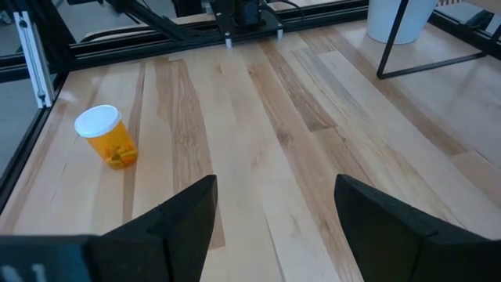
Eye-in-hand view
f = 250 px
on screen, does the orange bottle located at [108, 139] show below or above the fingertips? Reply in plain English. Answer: The orange bottle located at [108, 139] appears above the fingertips in the 2D image.
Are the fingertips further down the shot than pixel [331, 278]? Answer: No.
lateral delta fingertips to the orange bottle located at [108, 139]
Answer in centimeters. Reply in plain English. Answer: Lining my fingers up with the orange bottle located at [108, 139] takes a sideways move of 17.1 centimeters to the left.
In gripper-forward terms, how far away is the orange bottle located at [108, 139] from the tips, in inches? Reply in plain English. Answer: The forward distance from the fingertips along the gripper's axis to the orange bottle located at [108, 139] is 6.4 inches.
